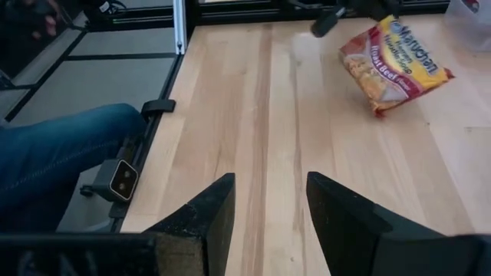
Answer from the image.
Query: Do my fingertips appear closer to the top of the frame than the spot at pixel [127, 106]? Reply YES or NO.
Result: NO.
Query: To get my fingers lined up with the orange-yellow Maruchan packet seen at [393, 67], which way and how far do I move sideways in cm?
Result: Right by 18.8 cm.
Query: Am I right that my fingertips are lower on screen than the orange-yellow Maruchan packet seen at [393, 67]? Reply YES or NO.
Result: YES.
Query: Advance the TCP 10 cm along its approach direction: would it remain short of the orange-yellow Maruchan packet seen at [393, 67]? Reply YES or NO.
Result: YES.
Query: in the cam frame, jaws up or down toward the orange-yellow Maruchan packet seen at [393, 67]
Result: Up.
